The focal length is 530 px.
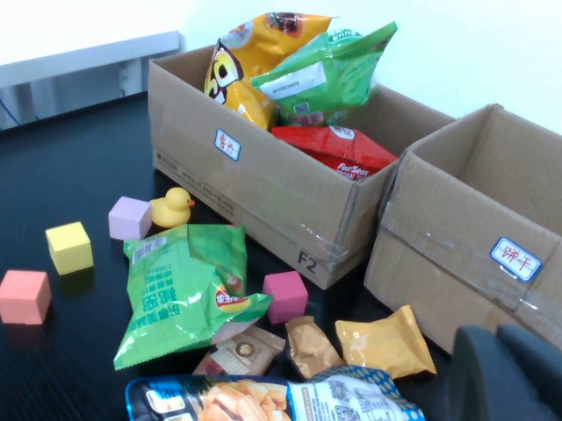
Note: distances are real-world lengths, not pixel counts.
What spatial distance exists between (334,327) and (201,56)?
0.38 meters

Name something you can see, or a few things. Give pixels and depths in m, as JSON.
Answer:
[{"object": "yellow packet", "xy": [386, 345], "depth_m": 0.523}, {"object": "yellow cube", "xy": [69, 247], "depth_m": 0.547}]

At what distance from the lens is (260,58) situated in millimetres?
648

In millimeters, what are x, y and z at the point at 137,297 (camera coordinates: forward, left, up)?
(468, 124, -66)

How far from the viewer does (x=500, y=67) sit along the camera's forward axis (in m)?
0.59

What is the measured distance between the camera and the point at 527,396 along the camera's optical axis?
86 mm

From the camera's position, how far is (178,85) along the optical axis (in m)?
0.59

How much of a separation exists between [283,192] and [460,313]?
21.4 centimetres

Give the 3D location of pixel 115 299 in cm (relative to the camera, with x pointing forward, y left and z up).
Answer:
(54.4, 16.7, -7.8)

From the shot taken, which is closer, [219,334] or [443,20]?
[219,334]

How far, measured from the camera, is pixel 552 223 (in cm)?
59.9

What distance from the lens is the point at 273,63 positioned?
65.8 centimetres

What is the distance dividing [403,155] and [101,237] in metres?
0.34

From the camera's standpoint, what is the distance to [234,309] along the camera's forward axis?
1.491 ft

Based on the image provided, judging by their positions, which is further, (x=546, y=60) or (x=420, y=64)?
(x=420, y=64)

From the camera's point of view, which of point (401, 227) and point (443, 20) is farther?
point (443, 20)

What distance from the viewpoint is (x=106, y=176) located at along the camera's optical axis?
68.9 cm

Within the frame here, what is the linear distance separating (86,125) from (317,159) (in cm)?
37.8
